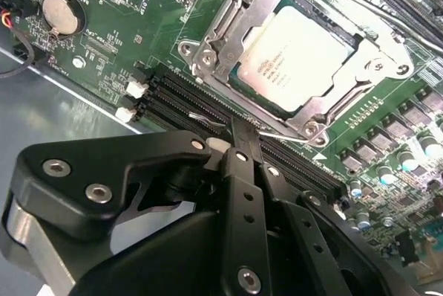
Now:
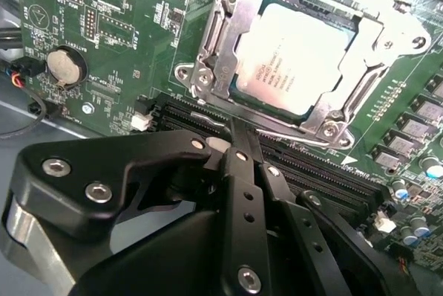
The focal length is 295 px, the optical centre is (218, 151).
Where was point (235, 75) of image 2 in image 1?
[238, 63]
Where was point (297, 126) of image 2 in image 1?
[284, 120]
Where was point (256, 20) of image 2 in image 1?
[270, 17]
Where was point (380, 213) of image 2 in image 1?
[335, 205]
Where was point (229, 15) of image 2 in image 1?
[246, 6]
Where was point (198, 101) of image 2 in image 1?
[196, 79]
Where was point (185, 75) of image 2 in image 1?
[187, 51]
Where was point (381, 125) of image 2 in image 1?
[354, 132]
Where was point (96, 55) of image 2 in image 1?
[98, 10]
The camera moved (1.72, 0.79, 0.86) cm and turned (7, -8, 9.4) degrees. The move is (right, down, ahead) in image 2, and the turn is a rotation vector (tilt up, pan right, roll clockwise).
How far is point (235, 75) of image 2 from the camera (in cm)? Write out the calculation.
Same point in image 1: (238, 63)
Lens distortion: small
With the camera's turn undone = (238, 63) rotated by (-7, 8, -9.4) degrees = (267, 94)
Parallax in x = 267 - 235 = 32 px
Pixels from centre = 267 - 218 = 49 px
Depth = (focal length * move right - pixels from centre * move ahead) / parallax = (295 * 1.72 - 49 * 0.86) / 32 = (507.4 - 42.14) / 32 = 465.26 / 32 = 14.5 cm
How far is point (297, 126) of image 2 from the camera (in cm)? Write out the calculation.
Same point in image 1: (284, 120)
Lens distortion: small
With the camera's turn undone = (284, 120) rotated by (-7, 8, -9.4) degrees = (325, 141)
Parallax in x = 325 - 297 = 28 px
Pixels from centre = 325 - 218 = 107 px
Depth = (focal length * move right - pixels from centre * move ahead) / parallax = (295 * 1.72 - 107 * 0.86) / 28 = (507.4 - 92.02) / 28 = 415.38 / 28 = 14.8 cm
